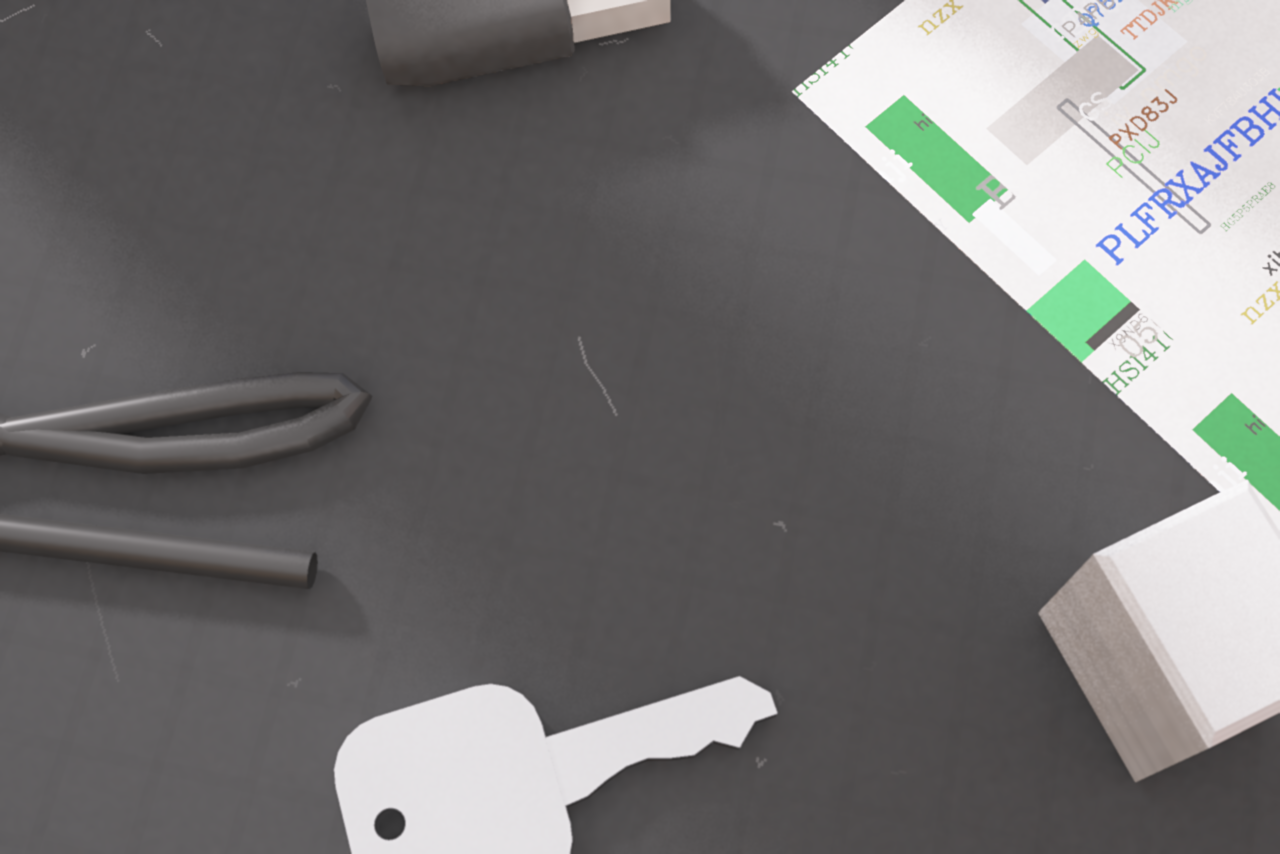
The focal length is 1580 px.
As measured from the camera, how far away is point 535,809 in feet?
0.640

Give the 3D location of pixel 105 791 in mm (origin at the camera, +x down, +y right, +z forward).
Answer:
(46, -68, 201)

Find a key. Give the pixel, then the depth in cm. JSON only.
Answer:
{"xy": [508, 766], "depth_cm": 19.7}

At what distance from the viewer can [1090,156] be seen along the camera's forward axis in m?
0.228

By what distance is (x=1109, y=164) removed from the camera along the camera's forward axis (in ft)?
0.746

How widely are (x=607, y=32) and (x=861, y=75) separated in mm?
38

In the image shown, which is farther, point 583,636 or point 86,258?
point 86,258

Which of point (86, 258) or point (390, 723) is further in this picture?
point (86, 258)

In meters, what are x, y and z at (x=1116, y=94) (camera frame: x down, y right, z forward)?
(-0.049, 0.070, 0.231)

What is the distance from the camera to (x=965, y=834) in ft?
0.645

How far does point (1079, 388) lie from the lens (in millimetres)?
216

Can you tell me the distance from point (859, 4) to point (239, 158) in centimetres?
9.5

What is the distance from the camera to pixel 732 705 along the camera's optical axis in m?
0.199

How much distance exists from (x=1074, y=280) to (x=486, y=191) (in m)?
0.084

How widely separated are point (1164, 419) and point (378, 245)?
11.2cm

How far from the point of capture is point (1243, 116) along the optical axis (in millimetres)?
230

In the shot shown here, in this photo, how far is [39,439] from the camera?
212mm
